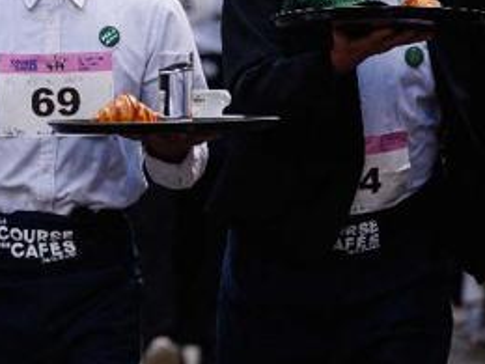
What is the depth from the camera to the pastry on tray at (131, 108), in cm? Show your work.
Opposite edges: (95, 115), (160, 115)
Actual size across the line of sight ≈ 14.8 cm
Size in pixels = 160 - 95 = 65 px
Focal length ≈ 5530 px
Distance = focal length * actual size / size in pixels = 5530 * 14.8 / 65 = 1259.1 cm
